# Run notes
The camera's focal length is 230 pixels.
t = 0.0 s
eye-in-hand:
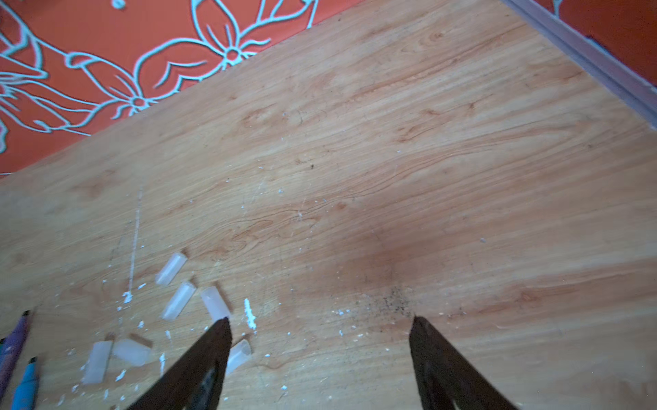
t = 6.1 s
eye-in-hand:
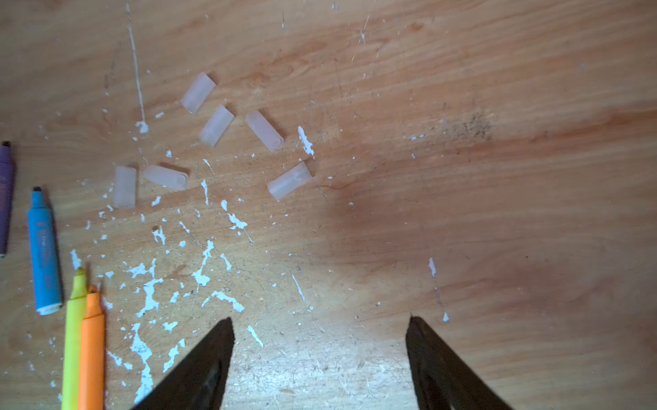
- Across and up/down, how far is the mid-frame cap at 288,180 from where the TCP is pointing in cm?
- left: 2.5 cm, up: 1.4 cm
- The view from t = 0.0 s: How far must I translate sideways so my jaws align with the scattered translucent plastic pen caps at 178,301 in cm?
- left: 14.9 cm
